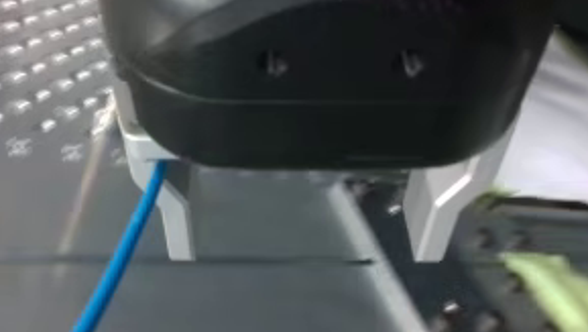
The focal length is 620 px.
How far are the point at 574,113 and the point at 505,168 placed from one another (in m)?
0.22

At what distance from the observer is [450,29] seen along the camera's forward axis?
0.255 ft

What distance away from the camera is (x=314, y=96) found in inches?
3.29

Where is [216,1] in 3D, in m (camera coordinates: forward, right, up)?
(0.075, -0.009, 0.020)

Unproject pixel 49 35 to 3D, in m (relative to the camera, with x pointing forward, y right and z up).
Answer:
(0.301, -0.119, 0.063)

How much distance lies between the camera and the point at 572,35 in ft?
2.83

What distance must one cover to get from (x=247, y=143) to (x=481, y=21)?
35mm

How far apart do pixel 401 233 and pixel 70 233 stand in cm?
15.7

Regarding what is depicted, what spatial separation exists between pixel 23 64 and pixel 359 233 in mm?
169

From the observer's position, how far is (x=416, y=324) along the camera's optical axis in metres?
0.25

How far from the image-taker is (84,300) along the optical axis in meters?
0.19

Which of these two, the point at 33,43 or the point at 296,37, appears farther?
the point at 33,43

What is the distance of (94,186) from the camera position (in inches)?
9.27

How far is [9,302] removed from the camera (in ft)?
0.59

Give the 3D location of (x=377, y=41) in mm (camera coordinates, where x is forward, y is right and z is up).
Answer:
(78, 10, 15)

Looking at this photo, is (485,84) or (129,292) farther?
(129,292)

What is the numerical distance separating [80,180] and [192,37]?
173 millimetres

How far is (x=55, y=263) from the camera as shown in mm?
199

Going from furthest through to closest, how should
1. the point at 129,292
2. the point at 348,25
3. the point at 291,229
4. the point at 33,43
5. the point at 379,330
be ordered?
the point at 33,43
the point at 291,229
the point at 379,330
the point at 129,292
the point at 348,25

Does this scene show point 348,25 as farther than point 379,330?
No

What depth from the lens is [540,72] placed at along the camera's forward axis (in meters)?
0.65

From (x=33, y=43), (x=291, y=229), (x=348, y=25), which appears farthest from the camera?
(x=33, y=43)
